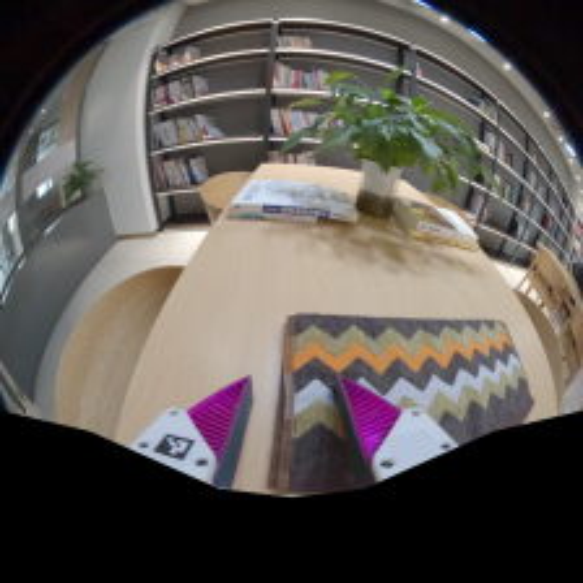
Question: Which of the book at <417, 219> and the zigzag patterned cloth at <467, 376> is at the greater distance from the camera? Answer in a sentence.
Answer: That would be the book.

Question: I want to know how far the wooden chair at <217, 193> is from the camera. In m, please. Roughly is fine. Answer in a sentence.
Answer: That's 0.76 meters.

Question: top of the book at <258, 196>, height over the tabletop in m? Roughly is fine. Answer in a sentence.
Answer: Its top is 0.04 meters up.

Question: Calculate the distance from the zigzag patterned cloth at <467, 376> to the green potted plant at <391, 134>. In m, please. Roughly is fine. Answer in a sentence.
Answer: They're about 0.35 meters apart.

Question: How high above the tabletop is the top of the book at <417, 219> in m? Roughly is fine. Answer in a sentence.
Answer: Its top is 0.04 meters up.

